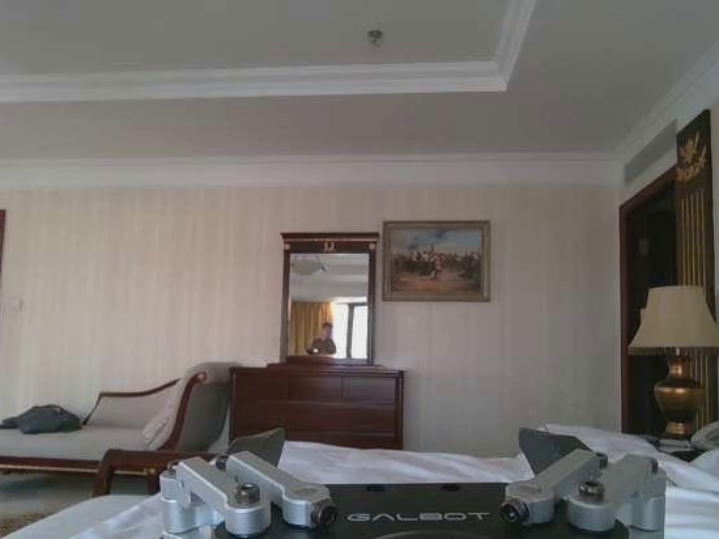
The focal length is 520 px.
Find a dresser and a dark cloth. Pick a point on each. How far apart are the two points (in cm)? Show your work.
Dresser: at (348, 406), depth ≈ 332.2 cm
Dark cloth: at (42, 419), depth ≈ 342.8 cm
Gap across the image ≈ 205.8 cm
Depth gap = 342.8 - 332.2 = 10.6 cm
Total distance = sqrt(gap across the image^2 + depth gap^2) = sqrt(205.8^2 + 10.6^2) = 206.1 cm
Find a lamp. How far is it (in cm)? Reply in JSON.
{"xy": [679, 323], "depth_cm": 234.4}
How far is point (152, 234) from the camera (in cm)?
397.4
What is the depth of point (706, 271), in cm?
254.8
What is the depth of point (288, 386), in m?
3.360
